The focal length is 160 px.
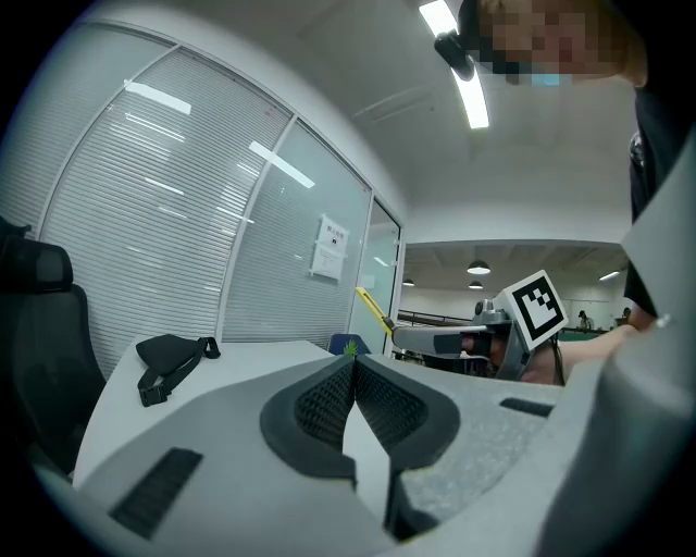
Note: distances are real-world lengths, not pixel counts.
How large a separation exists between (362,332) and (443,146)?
285.2 centimetres

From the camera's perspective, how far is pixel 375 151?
175.2 centimetres

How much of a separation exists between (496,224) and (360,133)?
202.9cm

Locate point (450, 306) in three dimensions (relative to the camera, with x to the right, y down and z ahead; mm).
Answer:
(3517, 1041, 5140)

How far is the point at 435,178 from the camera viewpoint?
2.327m

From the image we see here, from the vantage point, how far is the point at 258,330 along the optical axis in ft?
2.882

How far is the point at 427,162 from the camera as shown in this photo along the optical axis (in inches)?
87.63

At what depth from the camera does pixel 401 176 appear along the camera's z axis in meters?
2.330

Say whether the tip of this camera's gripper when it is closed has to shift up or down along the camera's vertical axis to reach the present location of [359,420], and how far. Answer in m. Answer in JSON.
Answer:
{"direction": "down", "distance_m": 0.404}

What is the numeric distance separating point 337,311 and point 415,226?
187.6cm

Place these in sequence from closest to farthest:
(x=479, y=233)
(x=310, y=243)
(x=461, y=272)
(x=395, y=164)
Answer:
1. (x=310, y=243)
2. (x=479, y=233)
3. (x=395, y=164)
4. (x=461, y=272)

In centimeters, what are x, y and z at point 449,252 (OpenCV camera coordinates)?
(300.5, -70.7, 446.5)

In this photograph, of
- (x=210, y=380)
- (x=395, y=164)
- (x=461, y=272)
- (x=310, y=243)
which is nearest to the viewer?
(x=210, y=380)

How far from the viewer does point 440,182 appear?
89.29 inches

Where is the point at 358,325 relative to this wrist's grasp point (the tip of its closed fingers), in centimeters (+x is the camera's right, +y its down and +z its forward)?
(8.3, 46.7, 157.0)

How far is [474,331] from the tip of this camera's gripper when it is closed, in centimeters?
12.7

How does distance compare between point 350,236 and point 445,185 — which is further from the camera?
point 445,185

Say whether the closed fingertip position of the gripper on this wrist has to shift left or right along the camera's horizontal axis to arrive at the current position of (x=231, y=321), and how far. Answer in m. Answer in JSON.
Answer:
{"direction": "left", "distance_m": 0.651}

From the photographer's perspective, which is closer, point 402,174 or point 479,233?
point 479,233

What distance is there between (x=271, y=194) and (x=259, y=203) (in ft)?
0.349

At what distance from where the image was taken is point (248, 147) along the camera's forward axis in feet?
2.401

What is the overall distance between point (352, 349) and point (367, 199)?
4.998 ft

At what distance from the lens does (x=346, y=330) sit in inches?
58.24

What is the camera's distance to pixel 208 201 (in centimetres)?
62.9

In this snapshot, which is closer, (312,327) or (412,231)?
(312,327)

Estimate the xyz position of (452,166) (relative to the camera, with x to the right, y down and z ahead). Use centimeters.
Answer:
(170.4, -181.0, 214.8)

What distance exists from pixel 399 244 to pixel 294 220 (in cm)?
173.3
